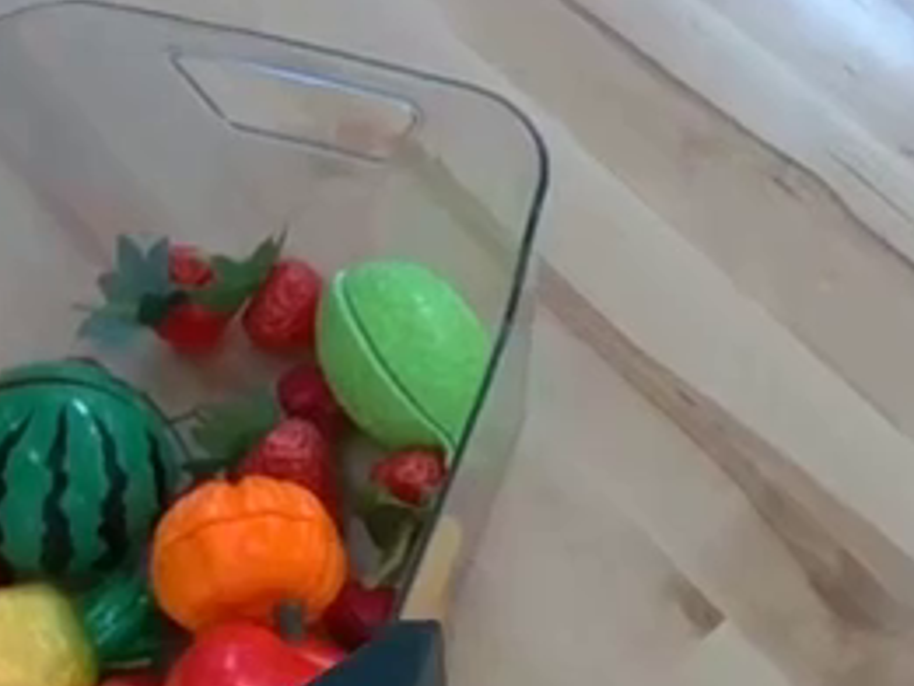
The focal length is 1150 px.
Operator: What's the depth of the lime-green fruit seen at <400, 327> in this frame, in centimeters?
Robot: 34.2cm.
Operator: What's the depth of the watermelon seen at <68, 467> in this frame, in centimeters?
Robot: 30.7cm.
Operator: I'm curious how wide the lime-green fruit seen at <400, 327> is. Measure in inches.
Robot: 2.0in.
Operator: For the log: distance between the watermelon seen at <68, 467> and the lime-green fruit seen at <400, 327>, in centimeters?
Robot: 10.0cm.
